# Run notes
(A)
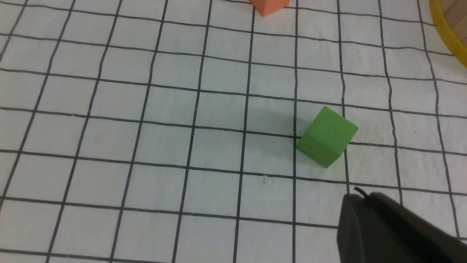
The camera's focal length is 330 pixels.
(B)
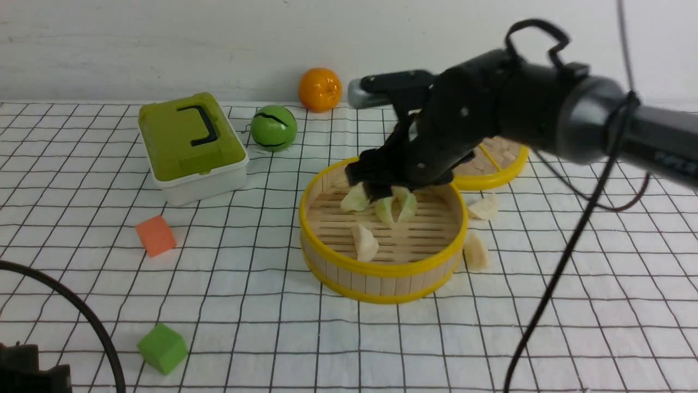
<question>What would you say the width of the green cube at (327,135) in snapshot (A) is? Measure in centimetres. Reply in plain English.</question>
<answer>Something like 3.5 centimetres.</answer>
